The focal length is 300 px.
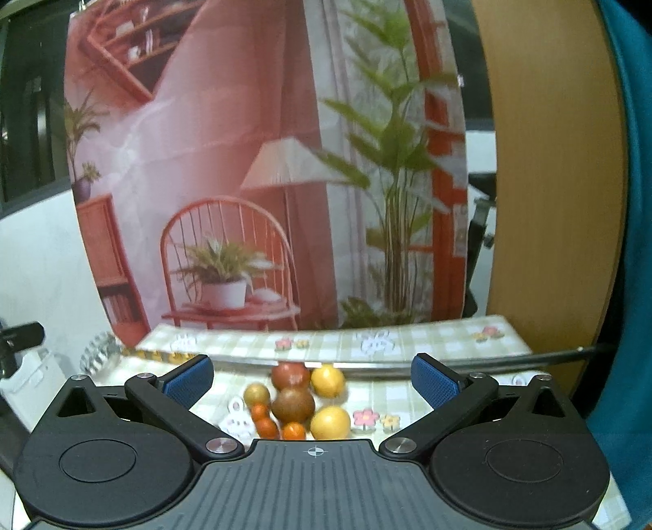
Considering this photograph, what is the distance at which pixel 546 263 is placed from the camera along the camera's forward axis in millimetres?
502

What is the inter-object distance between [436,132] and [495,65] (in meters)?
0.262

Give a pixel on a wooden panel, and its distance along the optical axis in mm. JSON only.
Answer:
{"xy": [546, 183], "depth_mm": 462}

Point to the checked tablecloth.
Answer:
(408, 391)

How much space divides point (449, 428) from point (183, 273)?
0.943 m

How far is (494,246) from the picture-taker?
0.654 metres

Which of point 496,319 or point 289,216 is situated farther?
point 289,216

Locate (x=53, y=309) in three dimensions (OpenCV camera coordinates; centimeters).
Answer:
(-129.7, 12.1, 109.5)

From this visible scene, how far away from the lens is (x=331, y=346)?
2.163 ft

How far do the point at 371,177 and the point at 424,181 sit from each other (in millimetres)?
147

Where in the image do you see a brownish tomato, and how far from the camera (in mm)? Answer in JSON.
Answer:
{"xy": [294, 404], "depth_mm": 437}

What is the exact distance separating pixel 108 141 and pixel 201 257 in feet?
1.676

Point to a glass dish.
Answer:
(100, 351)

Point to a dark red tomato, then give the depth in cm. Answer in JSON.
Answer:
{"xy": [290, 375], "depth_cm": 50.4}

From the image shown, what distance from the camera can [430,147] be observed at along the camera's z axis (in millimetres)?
713

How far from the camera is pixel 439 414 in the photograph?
6.8 centimetres

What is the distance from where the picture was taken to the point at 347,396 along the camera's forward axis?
50.3cm

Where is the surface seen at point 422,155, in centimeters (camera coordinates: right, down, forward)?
(29.0, -34.7, 72.3)

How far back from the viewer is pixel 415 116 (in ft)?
2.243

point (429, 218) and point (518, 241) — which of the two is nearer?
point (518, 241)

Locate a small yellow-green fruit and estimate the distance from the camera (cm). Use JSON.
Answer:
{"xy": [257, 394], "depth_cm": 48.0}

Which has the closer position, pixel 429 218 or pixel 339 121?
pixel 339 121

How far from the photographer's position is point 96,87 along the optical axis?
2.125ft
